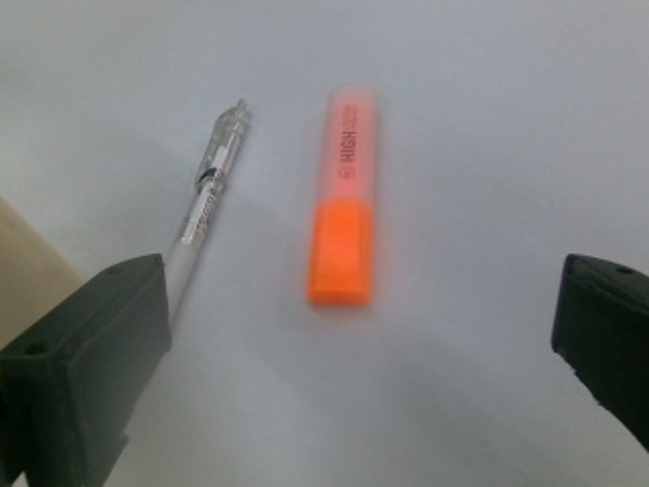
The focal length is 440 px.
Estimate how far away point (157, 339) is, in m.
0.089
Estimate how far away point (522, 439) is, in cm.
13.8
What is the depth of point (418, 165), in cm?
20.6
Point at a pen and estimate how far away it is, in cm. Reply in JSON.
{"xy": [232, 124], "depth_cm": 22.3}
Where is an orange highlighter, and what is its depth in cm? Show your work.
Position in the image: (341, 248)
Edge pixels: (319, 196), (372, 197)
Apparent size = sqrt((372 - 319)^2 + (197 - 196)^2) = 53 px
Physical size ≈ 2.2 cm
Distance = focal length * physical size / apparent size = 440 * 2.2 / 53 = 18.3 cm
